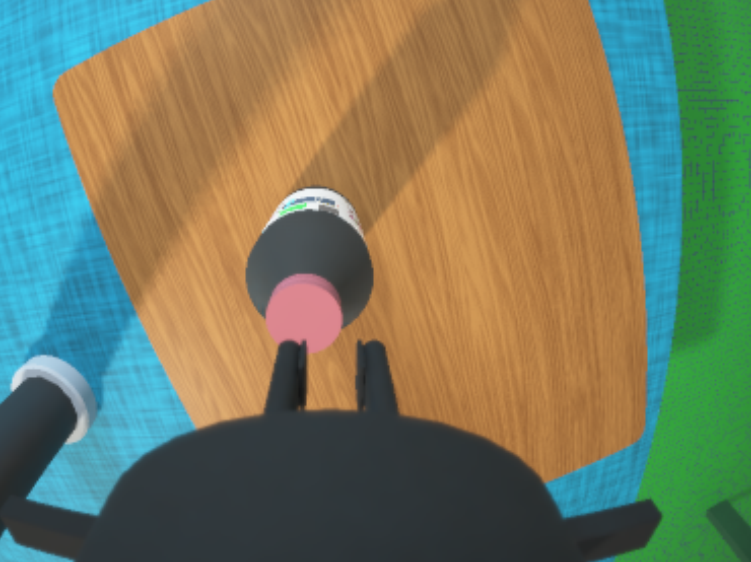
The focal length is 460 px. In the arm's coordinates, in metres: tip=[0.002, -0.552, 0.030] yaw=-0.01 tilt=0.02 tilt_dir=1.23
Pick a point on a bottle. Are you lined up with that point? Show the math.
Bottle: pixel (317, 256)
Going straight down, the gripper lands at: (331, 299)
Error right in the image: about -0.006 m
Error up in the image: about 0.009 m
Image right, in the arm's axes = (cos(yaw), sin(yaw)) = (cos(-0.01), sin(-0.01)) = (1.000, -0.010)
Image up, in the arm's axes = (-sin(yaw), cos(yaw)) = (0.010, 1.000)
Move = error right * image right + error up * image up = -0.006 * (1.000, -0.010) + 0.009 * (0.010, 1.000) = (-0.006, 0.009) m
Target = tip + move = (0.002, -0.552) + (-0.006, 0.009) = (-0.004, -0.543) m
Length of the move = sqrt((-0.006)^2 + 0.009^2) = 0.011 m
Lined up (within 0.02 m)? 0.011 < 0.02, so yes
